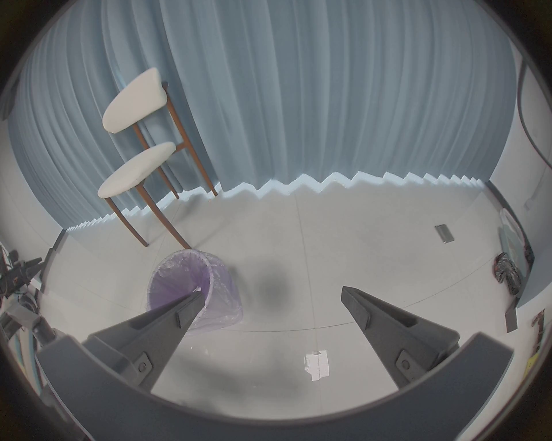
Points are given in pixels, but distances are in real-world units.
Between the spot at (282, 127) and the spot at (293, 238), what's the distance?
51.3cm
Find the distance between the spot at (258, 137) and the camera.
70.6cm
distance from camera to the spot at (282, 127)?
61.7cm
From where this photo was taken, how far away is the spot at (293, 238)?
67.9cm
